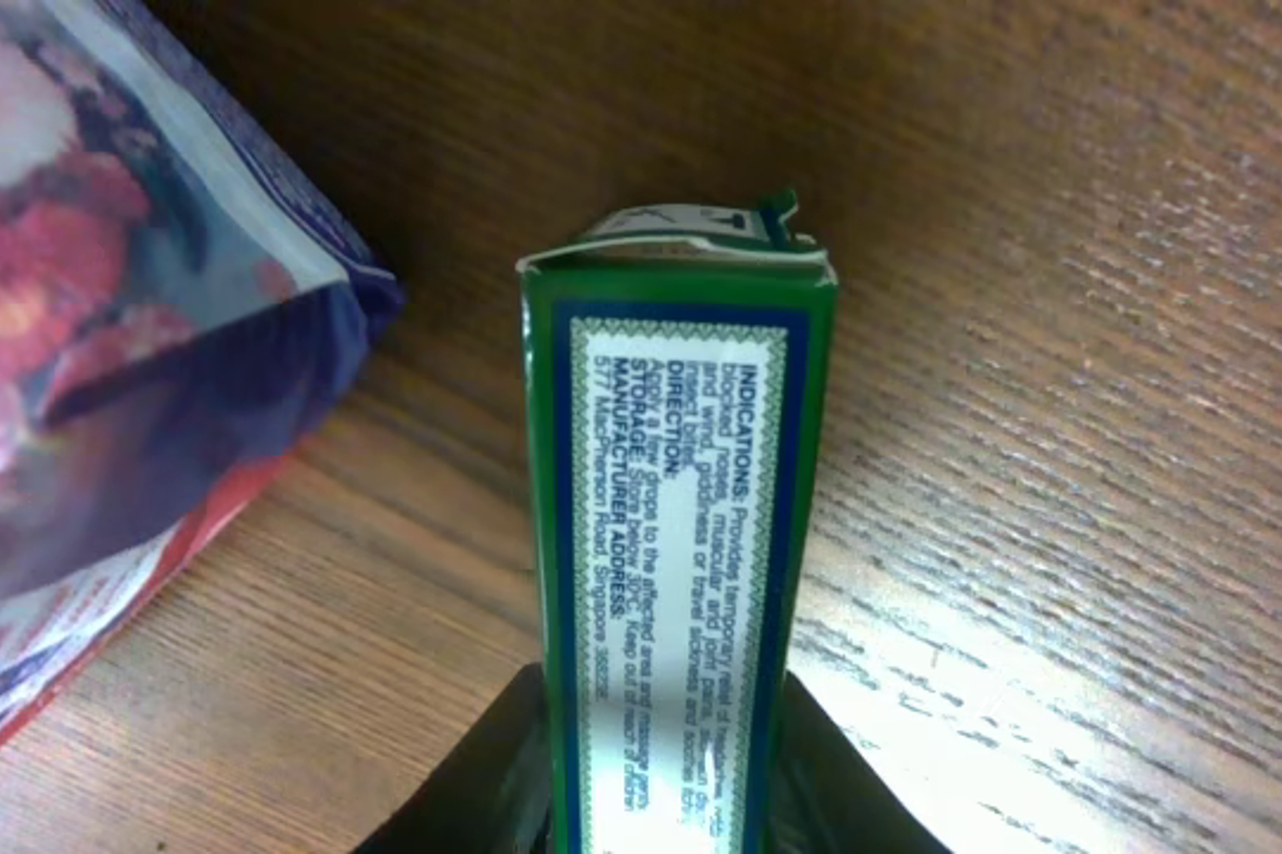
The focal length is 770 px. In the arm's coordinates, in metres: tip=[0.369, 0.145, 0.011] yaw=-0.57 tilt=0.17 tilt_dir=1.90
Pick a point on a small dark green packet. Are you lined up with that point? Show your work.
Small dark green packet: at (680, 304)
Spot straight below the gripper: (654, 706)
Gap right in the image ≈ 0.005 m
Gap up in the image ≈ 0.053 m
Image right, in the arm's axes = (cos(yaw), sin(yaw)) = (cos(-0.57), sin(-0.57)) = (0.842, -0.540)
Image up, in the arm's axes = (-sin(yaw), cos(yaw)) = (0.540, 0.842)
Move = gap right × image right + gap up × image up = 0.005 × (0.842, -0.540) + 0.053 × (0.540, 0.842) = (0.033, 0.042) m
Goal = tip + move = (0.369, 0.145) + (0.033, 0.042) = (0.402, 0.187) m
Length of the move = √(0.033² + 0.042²) = 0.053 m
Lined up (within 0.02 m)? 0.053 ≥ 0.02, so no
